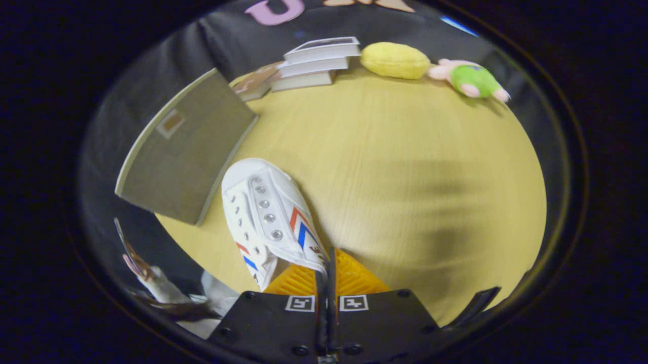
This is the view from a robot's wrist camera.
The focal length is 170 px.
Guess how far the white shoe at (268, 213) is from the lens. Measure in mm. Format: JSON
Answer: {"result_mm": 132}
What distance is pixel (402, 178) from the camera at? Measure in mm. Format: JSON
Answer: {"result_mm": 189}
What's the camera's distance to the tabletop at (405, 167)? Measure in mm. Format: JSON
Answer: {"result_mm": 195}
Is pixel (208, 139) less than 470 millimeters out from the lens? Format: JSON
Answer: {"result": true}
Estimate, in the real 3D scene, the distance from the tabletop at (405, 167) to the white shoe at (268, 213). Measure in mm. Format: JSON
Answer: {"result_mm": 171}
Is pixel (380, 184) in front of pixel (426, 112), as seen from the camera? Format: JSON
Answer: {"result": true}
From the camera, how far is pixel (360, 152)? Measure in mm. Format: JSON
Answer: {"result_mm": 218}
How far off is pixel (426, 274) from pixel (300, 186)? Measure in mm. Format: JSON
Answer: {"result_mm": 198}
